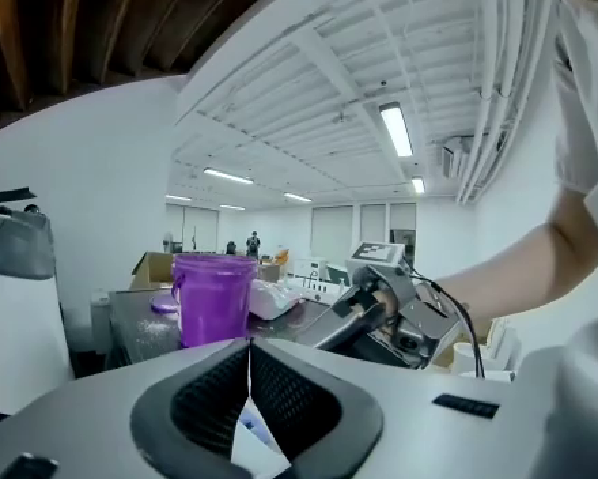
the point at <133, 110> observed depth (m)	1.05
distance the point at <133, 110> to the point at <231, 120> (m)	1.47
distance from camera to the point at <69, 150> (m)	0.72
